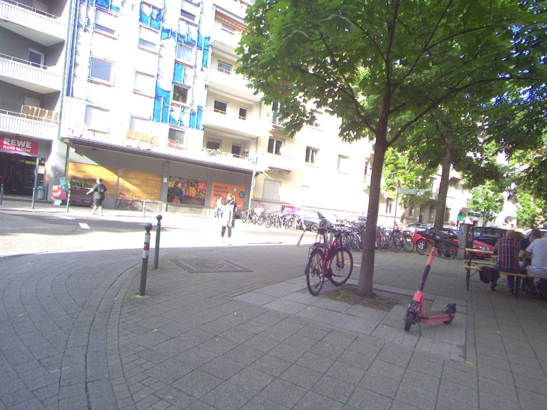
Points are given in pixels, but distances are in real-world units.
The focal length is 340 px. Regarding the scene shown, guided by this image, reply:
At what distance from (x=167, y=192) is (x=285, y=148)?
34.4ft

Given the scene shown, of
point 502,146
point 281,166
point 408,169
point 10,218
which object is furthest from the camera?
point 408,169

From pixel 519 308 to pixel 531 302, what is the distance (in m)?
0.77

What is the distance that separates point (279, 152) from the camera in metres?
29.1

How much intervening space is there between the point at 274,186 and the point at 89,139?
542 inches

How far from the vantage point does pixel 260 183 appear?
1081 inches

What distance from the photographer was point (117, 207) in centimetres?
2156

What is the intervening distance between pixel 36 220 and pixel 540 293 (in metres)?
14.4

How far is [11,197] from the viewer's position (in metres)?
19.2

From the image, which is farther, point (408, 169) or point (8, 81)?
point (408, 169)

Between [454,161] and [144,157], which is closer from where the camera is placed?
[454,161]

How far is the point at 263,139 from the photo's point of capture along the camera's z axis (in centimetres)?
2740

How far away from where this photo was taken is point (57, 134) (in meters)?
20.1

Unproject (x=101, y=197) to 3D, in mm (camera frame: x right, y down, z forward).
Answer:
(-7997, -307, 16320)

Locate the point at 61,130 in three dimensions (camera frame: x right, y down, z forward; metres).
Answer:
(-11.94, -4.05, 20.01)

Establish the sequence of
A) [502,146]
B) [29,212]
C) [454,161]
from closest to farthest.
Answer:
[502,146] < [29,212] < [454,161]

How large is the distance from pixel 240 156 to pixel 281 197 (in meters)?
4.74

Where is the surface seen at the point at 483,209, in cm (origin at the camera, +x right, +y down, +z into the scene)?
(2582, 59, 3974)

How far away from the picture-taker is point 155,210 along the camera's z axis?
906 inches

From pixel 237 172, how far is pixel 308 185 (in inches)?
325

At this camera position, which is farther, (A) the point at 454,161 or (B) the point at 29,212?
(A) the point at 454,161

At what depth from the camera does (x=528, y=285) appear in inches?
256

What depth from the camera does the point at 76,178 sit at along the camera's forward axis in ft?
67.1
